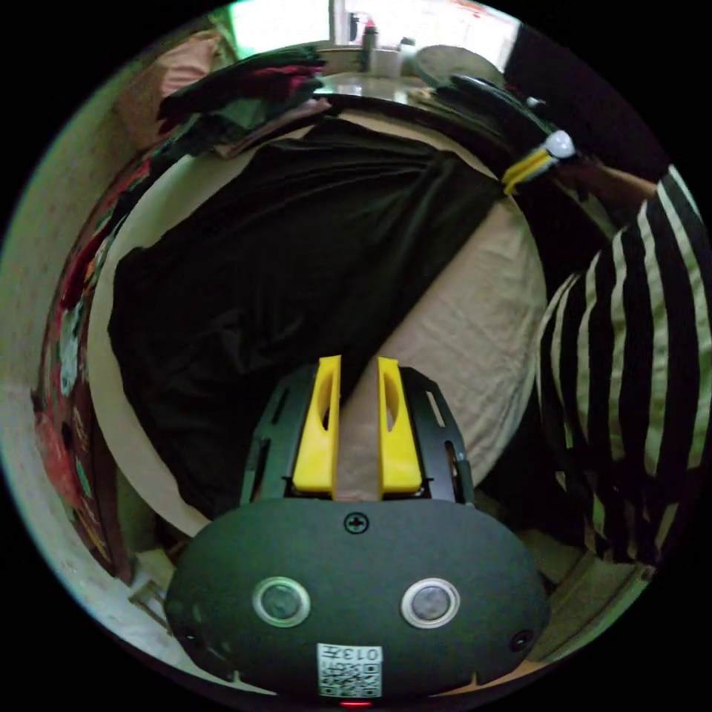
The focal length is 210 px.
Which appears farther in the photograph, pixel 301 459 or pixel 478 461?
pixel 478 461

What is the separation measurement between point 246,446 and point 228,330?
14.1 cm

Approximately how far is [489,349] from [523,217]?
28.5cm

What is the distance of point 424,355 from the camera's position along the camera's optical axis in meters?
0.226

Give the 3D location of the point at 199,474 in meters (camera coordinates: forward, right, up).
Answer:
(0.204, -0.213, -0.150)

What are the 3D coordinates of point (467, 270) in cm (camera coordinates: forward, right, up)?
(23.9, 14.3, 12.0)

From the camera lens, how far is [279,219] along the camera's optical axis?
0.788 ft

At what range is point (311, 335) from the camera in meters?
0.226

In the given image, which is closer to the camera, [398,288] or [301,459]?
[301,459]

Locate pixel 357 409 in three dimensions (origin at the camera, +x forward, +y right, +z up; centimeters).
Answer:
(21.9, -0.2, -5.1)

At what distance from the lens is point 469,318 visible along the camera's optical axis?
0.232m

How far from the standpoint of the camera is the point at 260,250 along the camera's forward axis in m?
0.236

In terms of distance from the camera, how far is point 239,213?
0.239m

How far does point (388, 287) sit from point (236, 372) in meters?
0.202

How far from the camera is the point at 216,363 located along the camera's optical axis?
22.0cm

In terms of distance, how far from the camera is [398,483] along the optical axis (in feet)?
0.199

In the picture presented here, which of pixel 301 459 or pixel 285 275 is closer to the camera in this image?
pixel 301 459

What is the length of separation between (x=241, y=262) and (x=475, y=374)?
32.8 cm

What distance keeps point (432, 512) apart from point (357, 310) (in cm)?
21.0

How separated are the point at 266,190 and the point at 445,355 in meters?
0.353

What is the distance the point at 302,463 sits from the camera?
66mm
